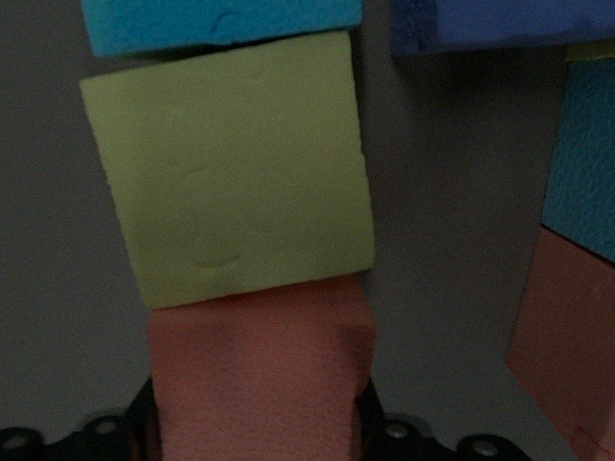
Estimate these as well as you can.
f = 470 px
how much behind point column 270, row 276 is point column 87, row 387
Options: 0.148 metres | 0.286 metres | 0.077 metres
0.077 metres

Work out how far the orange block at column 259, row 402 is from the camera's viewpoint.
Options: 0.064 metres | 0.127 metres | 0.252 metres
0.127 metres

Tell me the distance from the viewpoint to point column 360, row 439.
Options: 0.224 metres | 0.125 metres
0.125 metres

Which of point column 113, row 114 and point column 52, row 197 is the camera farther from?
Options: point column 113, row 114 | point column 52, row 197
point column 52, row 197

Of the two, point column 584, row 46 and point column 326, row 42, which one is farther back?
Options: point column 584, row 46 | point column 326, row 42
point column 584, row 46

